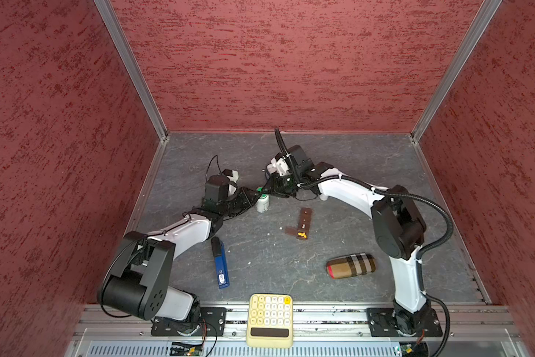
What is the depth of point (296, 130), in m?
1.267
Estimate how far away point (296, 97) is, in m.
1.108
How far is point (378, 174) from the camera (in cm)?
109.6
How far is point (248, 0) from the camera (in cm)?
81.7
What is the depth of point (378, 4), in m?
0.826
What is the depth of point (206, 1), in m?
0.827
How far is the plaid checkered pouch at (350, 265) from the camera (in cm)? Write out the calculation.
Actual size: about 16.3 cm
Edges: (326, 270), (375, 260)
Apparent size = sqrt((375 - 326)^2 + (270 - 260)^2) = 50 px
Focal length: about 270 px
Distance from the camera = focal length * actual size / apparent size = 270 * 16.3 / 50 = 88.0 cm
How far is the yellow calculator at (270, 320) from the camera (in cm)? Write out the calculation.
Actual size: about 12.9 cm
Edges: (247, 320), (293, 320)
Apparent size = 293 - 247 = 46 px
Distance from the camera = focal length * actual size / apparent size = 270 * 12.9 / 46 = 75.7 cm
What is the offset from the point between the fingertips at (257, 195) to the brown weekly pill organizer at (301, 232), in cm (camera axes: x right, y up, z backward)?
15.3, -13.1, -1.4
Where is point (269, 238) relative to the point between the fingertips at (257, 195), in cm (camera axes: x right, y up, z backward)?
3.9, -15.3, -1.1
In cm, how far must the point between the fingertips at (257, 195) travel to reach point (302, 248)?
23.6
